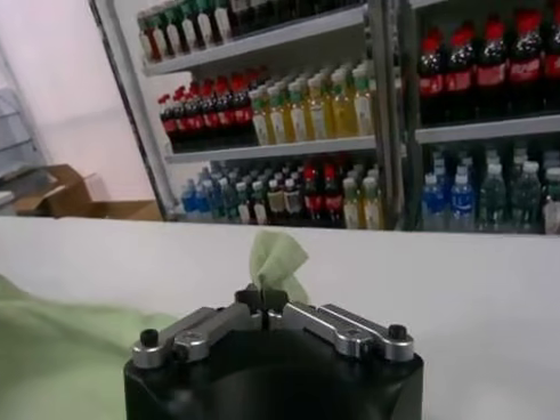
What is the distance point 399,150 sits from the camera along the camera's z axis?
1086mm

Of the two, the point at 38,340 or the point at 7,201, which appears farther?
the point at 7,201

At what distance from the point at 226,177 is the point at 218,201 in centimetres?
10.9

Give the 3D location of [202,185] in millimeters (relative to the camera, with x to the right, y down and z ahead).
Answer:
(-334, -104, 1599)

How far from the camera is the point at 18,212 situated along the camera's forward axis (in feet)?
8.090

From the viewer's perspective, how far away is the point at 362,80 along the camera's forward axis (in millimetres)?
1151

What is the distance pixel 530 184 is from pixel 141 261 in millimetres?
1011

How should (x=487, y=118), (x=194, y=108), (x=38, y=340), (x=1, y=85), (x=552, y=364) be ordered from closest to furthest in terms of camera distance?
(x=552, y=364) → (x=38, y=340) → (x=487, y=118) → (x=194, y=108) → (x=1, y=85)

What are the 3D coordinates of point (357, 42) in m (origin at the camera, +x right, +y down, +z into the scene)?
(0.271, -0.590, 1.364)

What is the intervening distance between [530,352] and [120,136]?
2.612 metres

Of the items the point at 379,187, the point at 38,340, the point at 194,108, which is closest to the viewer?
the point at 38,340

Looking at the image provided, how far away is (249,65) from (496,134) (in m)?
0.966

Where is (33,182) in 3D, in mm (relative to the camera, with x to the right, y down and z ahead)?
(-2029, -230, 2951)

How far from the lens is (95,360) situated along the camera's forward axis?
1.278 ft

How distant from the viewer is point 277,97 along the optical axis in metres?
1.286

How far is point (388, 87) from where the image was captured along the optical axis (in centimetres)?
102.1

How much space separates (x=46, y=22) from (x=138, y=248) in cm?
246.8

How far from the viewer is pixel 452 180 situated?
1.200 m

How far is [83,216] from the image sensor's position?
285.0cm

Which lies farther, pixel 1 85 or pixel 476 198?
pixel 1 85

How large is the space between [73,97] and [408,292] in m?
2.785

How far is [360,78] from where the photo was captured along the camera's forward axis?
1150 mm
